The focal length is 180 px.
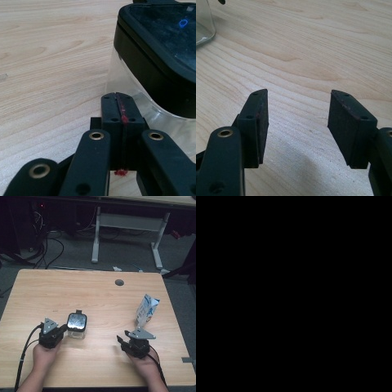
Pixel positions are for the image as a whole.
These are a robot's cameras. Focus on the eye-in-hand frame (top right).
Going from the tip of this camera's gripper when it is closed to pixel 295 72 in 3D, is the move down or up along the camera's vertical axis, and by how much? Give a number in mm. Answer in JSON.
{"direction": "up", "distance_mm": 32}

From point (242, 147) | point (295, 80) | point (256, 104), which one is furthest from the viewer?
point (295, 80)

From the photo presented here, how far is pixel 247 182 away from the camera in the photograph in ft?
0.379

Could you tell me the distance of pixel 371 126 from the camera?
74 mm

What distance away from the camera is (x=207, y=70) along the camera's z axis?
6.90 inches

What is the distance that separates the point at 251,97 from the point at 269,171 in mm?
59

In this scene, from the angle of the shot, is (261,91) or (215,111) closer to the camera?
(261,91)

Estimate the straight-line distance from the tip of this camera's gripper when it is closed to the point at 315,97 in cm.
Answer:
5.4

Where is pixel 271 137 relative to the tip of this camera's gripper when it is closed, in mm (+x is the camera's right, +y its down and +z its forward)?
(-20, 24, 24)

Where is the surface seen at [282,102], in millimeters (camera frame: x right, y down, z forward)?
(-11, 4, 158)

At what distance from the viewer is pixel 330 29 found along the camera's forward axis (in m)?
0.236

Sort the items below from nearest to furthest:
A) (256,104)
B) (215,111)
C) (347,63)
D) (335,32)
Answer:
1. (256,104)
2. (215,111)
3. (347,63)
4. (335,32)

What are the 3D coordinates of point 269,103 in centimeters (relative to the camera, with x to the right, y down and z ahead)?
(-2.1, 0.5, 15.6)

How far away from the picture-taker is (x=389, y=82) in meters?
0.183

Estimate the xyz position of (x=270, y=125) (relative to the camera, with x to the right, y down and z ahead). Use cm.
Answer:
(-1.9, 2.2, 14.3)

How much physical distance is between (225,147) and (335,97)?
61 millimetres

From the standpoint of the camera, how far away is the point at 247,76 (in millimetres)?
174

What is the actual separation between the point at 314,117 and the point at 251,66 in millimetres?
85

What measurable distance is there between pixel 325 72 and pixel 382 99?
0.059 metres

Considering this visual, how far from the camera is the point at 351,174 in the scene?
0.408ft

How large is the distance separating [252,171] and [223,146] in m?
0.068

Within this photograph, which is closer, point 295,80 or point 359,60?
point 295,80

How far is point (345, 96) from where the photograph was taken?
0.316ft

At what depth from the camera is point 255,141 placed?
7.3 centimetres

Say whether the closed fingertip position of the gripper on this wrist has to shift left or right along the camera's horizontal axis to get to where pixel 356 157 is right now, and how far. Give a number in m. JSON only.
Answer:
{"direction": "right", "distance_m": 0.025}

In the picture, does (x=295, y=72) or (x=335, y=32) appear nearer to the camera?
(x=295, y=72)
